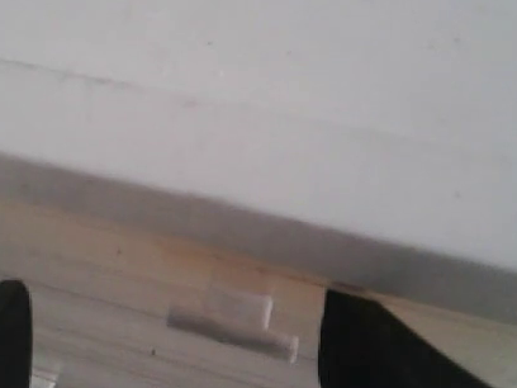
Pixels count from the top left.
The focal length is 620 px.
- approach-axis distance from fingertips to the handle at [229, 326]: 0.017 m
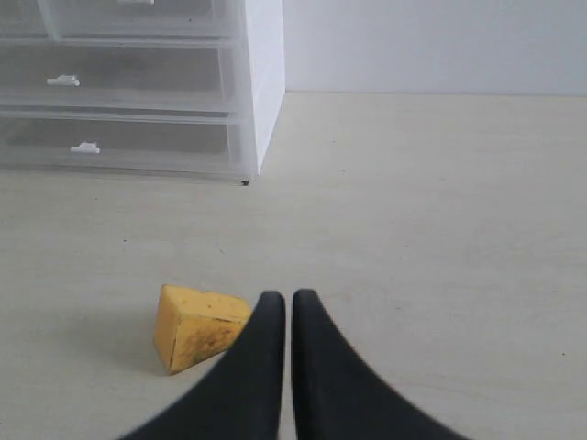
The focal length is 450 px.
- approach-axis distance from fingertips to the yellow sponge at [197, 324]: 0.139 m
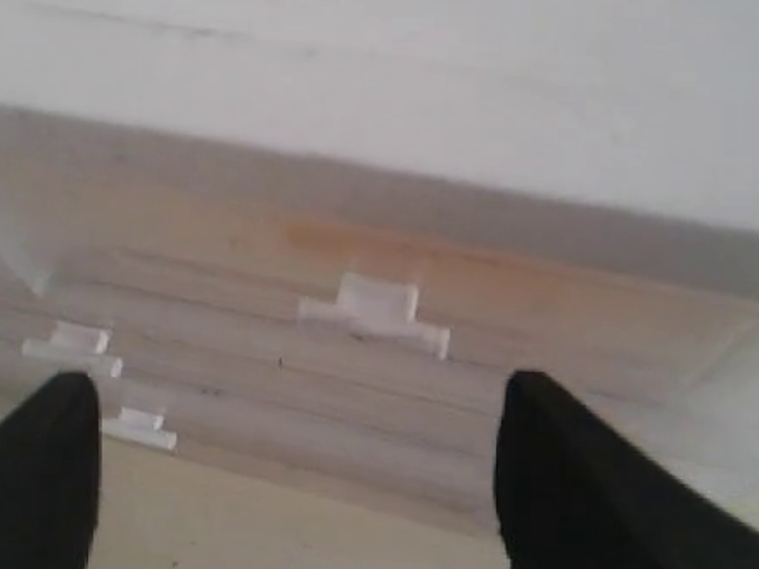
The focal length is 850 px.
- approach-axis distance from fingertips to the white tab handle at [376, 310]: 0.041 m
